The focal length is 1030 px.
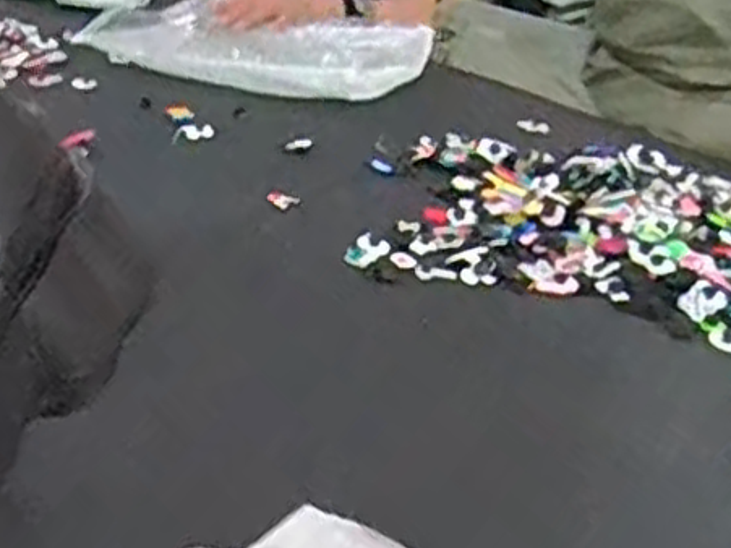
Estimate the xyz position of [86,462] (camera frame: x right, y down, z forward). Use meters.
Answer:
(-0.120, 0.082, 0.433)

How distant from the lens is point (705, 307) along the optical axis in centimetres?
77.3

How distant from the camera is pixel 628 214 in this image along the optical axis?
0.862 meters

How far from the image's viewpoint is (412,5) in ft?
4.971

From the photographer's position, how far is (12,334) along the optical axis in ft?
0.951

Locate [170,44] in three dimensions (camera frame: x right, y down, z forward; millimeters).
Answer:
(-220, -259, 1153)

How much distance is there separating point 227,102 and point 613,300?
457mm

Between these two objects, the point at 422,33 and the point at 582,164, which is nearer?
the point at 582,164

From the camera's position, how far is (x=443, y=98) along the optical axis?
1.094 metres

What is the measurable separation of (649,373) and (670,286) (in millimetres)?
120

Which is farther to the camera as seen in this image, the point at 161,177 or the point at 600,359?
the point at 161,177

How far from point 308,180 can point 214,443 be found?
1.488ft

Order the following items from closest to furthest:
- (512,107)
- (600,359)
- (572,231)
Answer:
(600,359) → (572,231) → (512,107)

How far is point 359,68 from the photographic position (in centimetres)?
108.4

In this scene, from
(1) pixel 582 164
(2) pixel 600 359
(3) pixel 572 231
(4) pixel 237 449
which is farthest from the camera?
(1) pixel 582 164

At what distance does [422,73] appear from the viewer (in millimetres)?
1122

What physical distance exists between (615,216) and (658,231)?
1.46 inches

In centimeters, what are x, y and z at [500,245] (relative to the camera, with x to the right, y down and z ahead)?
(10.7, -2.2, 83.0)

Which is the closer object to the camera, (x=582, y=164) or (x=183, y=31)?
(x=582, y=164)

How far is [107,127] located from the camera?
942 millimetres

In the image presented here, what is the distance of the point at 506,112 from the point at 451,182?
216 mm

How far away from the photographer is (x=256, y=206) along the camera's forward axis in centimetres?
84.0

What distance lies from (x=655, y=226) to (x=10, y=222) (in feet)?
2.121
